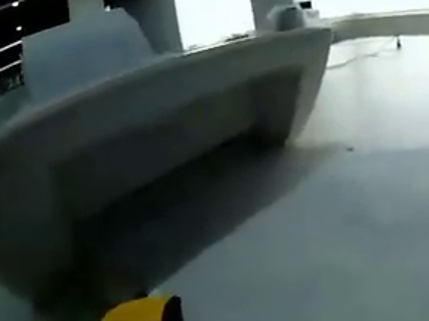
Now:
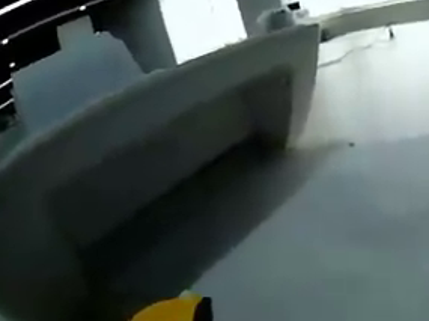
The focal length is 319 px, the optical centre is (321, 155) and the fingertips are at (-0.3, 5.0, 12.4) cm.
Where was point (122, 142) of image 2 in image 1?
[129, 122]
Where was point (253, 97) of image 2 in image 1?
[261, 92]
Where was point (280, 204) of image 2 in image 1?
[275, 199]
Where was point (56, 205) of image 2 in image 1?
[56, 177]
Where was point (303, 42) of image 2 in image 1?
[315, 45]
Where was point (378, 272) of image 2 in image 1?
[365, 272]
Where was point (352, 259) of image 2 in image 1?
[341, 257]
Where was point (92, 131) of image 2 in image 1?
[100, 108]
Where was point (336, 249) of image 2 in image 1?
[327, 246]
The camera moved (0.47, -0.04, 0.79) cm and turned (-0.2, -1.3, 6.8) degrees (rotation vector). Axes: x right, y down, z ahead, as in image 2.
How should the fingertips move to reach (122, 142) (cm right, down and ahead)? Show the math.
Match in image 1: (129, 122)
Lens distortion: too large to triangulate
Depth by eye ≈ 17.7 cm
Right of the camera ≈ -12.9 cm
Down from the camera ≈ -0.8 cm
Offset = (right, down, depth) − fingertips = (-12.9, -0.8, 17.7) − (-0.3, 5.0, 12.4) = (-12.6, -5.8, 5.3) cm
Between the fingers? no
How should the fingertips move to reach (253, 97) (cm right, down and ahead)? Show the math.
Match in image 1: (261, 92)
Lens distortion: small
With the camera's turn undone = (261, 92) rotated by (0.2, 1.3, -6.8) degrees = (261, 98)
Parallax in x = 261 − 253 = 8 px, too small to triangulate
Depth by eye ≈ 33.5 cm
Right of the camera ≈ -7.4 cm
Down from the camera ≈ -6.3 cm
Offset = (right, down, depth) − fingertips = (-7.4, -6.3, 33.5) − (-0.3, 5.0, 12.4) = (-7.1, -11.3, 21.1) cm
Between the fingers? no
